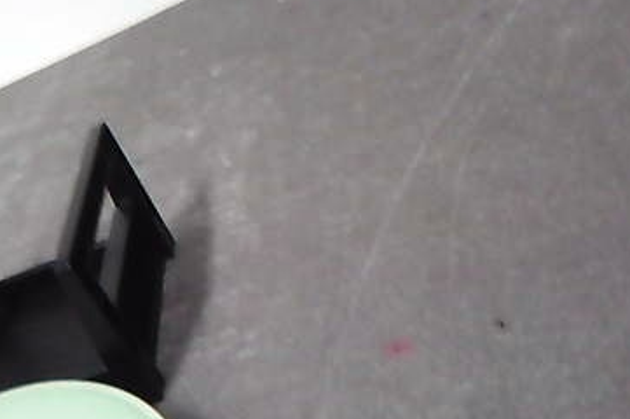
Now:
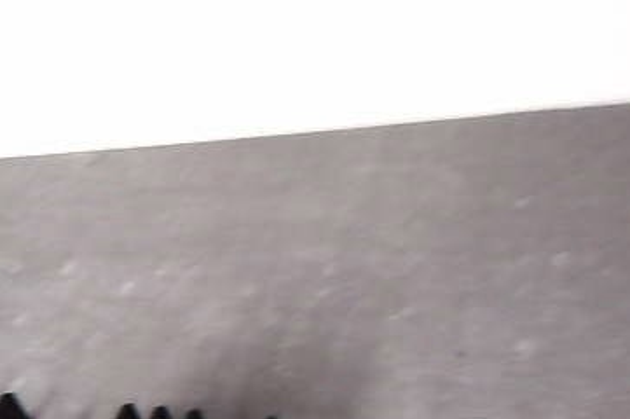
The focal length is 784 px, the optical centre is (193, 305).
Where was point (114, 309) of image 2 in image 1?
out of view
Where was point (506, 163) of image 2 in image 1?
[169, 34]
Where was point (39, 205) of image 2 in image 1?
out of view
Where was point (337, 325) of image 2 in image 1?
[30, 192]
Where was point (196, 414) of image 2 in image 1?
out of view
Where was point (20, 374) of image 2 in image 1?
out of view
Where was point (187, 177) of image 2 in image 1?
out of view
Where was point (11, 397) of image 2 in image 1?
out of view
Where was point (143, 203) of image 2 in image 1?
out of view
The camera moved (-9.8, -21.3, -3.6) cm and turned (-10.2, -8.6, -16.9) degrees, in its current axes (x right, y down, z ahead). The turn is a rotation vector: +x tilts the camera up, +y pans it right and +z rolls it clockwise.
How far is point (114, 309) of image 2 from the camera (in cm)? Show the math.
Match in image 1: out of view, so can't triangulate
Estimated depth ~ 68.2 cm
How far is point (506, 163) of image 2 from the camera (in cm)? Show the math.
Match in image 1: (169, 34)
Lens distortion: small
Without the rotation = (169, 34) rotated by (10.2, 8.6, 16.9) degrees = (399, -115)
Shift in y = -115 - 163 = -278 px
Pixels from centre = -115 - 305 = -420 px
Depth = (focal length * move down - pixels from centre * move ahead) / shift = (784 * (-21.3) - (-420) * (-3.6)) / (-278) = (-16699.2 - 1512) / (-278) = -18211.2 / (-278) = 65.5 cm
